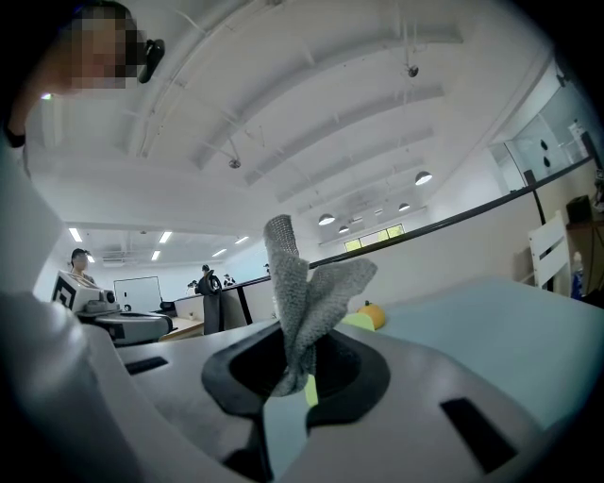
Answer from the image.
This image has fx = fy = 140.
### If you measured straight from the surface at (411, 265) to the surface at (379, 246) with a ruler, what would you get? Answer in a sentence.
The real-world distance between the surface at (411, 265) and the surface at (379, 246) is approximately 15 centimeters.

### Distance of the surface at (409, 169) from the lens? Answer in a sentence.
The image puts the surface at (409, 169) at a depth of 389 centimeters.

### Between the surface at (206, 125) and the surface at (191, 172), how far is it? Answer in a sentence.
The distance separating the surface at (191, 172) and the surface at (206, 125) is roughly 95 centimeters.

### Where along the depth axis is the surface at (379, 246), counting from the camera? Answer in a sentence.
In this image, the depth of the surface at (379, 246) is roughly 53 centimeters.

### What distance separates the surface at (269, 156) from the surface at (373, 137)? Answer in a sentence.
The 3D distance between the surface at (269, 156) and the surface at (373, 137) comes to 269 centimeters.

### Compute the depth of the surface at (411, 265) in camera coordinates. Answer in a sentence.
From the look of it, the surface at (411, 265) is 47 centimeters from the camera.

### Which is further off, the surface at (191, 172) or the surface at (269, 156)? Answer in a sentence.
As for the surface at (191, 172) and the surface at (269, 156), the farther away is the surface at (269, 156).

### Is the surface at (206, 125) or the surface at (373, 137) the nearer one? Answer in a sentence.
Looking at the surface at (206, 125) and the surface at (373, 137), the camera sits closer to the surface at (206, 125).

